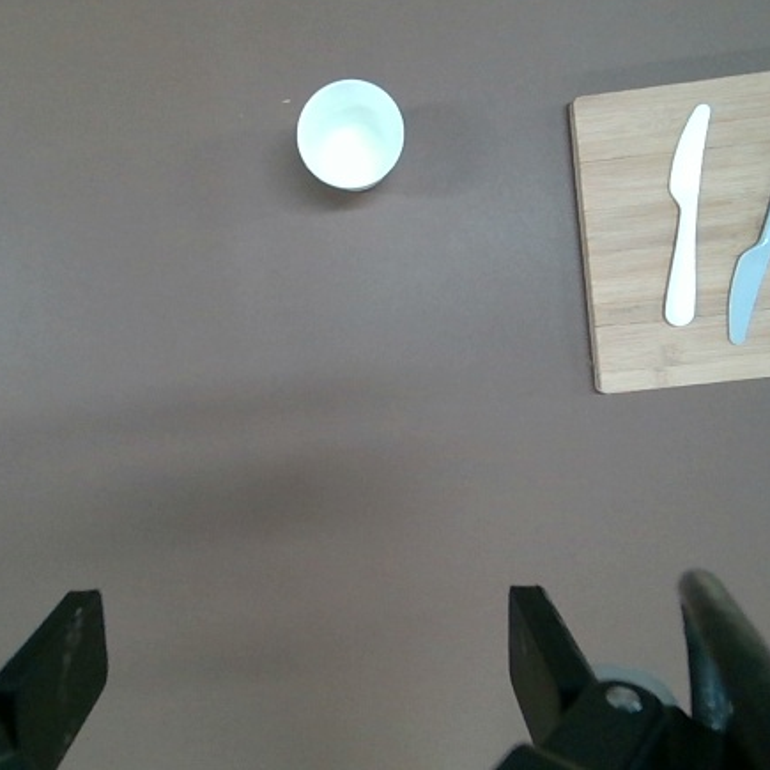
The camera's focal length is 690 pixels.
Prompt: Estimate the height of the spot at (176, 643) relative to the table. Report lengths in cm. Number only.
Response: 0.0

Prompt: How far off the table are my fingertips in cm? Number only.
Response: 41.4

